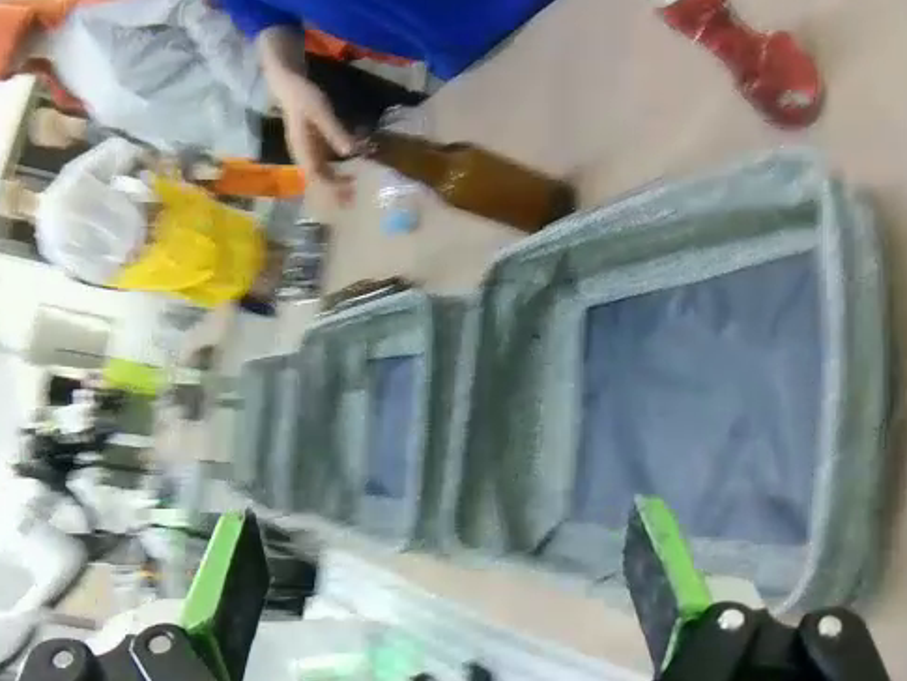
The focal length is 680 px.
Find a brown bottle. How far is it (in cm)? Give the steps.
Position in the image: (475, 180)
Endpoints: (458, 208), (483, 150)
Span in pixels = sqrt((483 - 458)^2 + (208 - 150)^2) = 63 px
Physical span ≈ 5.0 cm
Distance = focal length * physical span / span in pixels = 680 * 5.0 / 63 = 54.0 cm
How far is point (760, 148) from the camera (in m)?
0.39
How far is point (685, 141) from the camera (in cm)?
45.6
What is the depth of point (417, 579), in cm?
67.3
